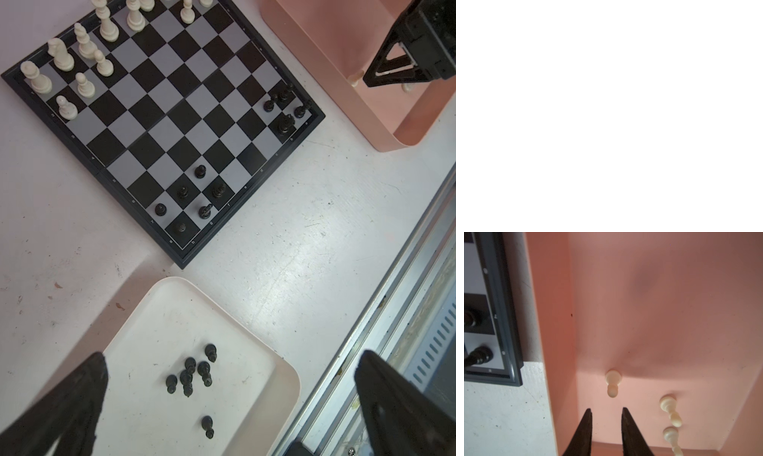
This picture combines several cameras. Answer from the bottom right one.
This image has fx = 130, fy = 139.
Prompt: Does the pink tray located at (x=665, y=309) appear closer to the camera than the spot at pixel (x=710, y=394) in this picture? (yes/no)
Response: yes

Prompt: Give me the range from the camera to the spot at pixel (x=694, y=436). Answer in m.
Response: approximately 0.150 metres

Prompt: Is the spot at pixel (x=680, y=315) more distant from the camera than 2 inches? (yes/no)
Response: yes

